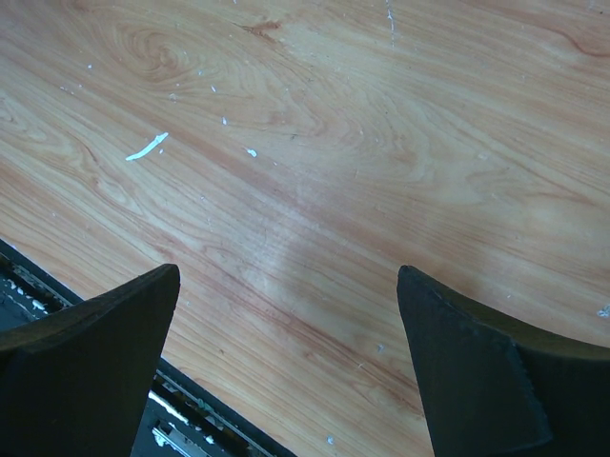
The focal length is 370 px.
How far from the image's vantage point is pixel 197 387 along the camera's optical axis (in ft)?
0.729

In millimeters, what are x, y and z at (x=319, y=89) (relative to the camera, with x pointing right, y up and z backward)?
(9, 74, -201)

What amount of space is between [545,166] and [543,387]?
0.144 m

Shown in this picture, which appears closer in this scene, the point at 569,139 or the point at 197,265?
the point at 569,139

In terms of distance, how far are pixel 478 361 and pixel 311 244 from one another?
0.126 metres

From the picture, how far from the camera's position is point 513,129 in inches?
6.90

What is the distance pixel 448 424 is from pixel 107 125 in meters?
0.249

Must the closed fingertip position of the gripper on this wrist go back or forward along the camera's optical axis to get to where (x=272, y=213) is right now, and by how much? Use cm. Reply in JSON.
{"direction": "forward", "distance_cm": 5.9}

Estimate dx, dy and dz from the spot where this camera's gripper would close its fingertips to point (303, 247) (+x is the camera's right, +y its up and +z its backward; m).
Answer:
(0.007, 0.008, -0.054)

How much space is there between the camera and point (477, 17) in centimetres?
18.0

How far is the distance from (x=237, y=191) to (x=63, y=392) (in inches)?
5.80

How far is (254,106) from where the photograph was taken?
8.33 inches

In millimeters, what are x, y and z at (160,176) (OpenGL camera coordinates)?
(-88, 31, -228)

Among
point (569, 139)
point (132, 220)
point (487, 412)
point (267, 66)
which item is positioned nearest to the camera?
point (487, 412)

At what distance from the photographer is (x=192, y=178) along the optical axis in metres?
0.222

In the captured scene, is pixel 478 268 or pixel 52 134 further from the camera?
pixel 52 134

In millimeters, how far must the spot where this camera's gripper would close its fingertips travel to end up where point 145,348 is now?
57

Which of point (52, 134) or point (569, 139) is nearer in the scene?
point (569, 139)

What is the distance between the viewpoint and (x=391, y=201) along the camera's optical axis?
0.626 ft

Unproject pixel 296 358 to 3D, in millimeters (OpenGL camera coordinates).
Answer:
(-3, -73, -204)

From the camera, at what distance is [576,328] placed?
16.8 centimetres

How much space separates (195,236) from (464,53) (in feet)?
0.574

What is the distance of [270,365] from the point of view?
0.683ft

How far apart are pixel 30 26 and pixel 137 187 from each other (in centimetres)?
14.8

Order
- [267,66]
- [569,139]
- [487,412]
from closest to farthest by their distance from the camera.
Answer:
[487,412] < [569,139] < [267,66]

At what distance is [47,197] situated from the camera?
253 mm

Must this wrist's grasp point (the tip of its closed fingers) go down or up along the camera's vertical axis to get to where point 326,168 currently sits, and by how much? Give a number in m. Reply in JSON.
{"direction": "up", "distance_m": 0.051}
